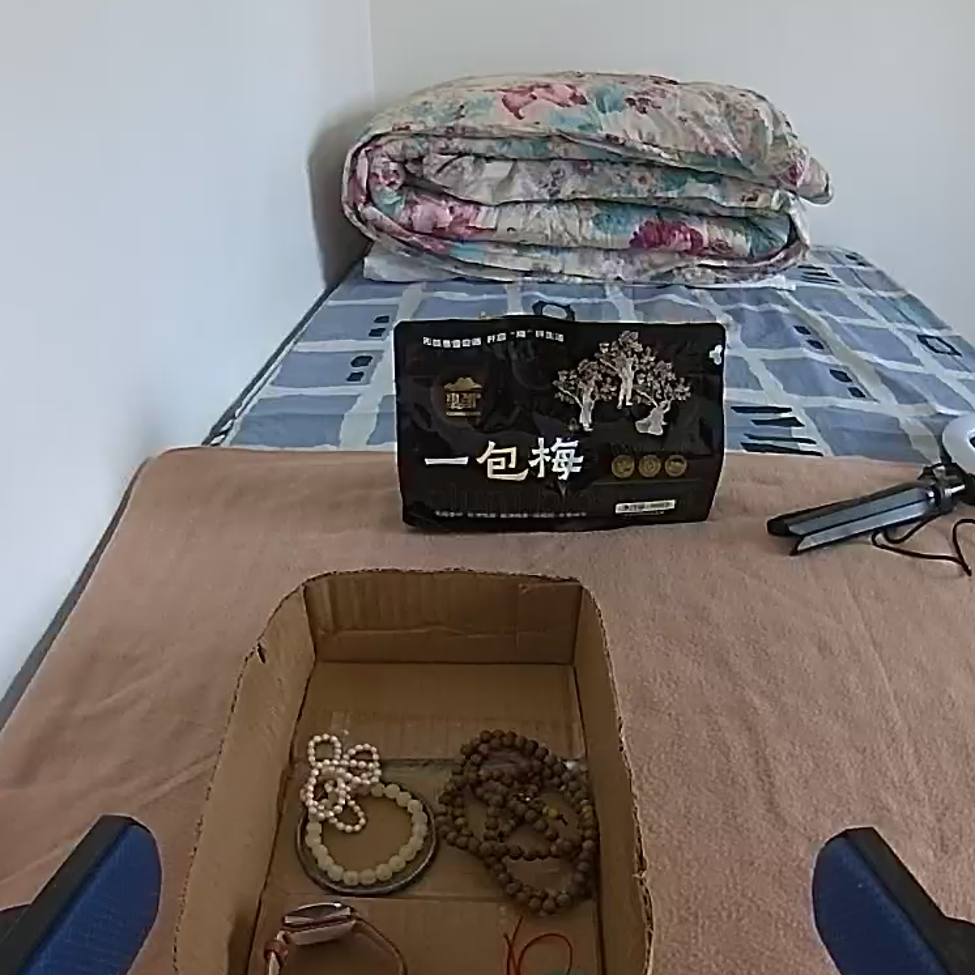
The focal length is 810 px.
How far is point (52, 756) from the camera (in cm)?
40.6
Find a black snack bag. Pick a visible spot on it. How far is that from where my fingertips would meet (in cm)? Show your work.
Where the fingertips would meet: at (478, 812), depth: about 13.1 cm
Black snack bag: at (529, 422), depth: about 54.3 cm
Ahead = object depth - fingertip depth = 54.3 - 13.1 = 41.2 cm
Right of the fingertips: about 3.4 cm
Down from the fingertips: about -15.7 cm
Distance = sqrt(ahead^2 + right^2 + down^2) = sqrt(41.2^2 + 3.4^2 + (-15.7)^2) = 44.2 cm
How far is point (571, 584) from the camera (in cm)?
42.9
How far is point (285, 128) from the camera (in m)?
0.91
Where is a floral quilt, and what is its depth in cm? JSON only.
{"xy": [566, 174], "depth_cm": 105.2}
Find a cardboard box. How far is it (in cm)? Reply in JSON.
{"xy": [407, 664], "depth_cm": 46.2}
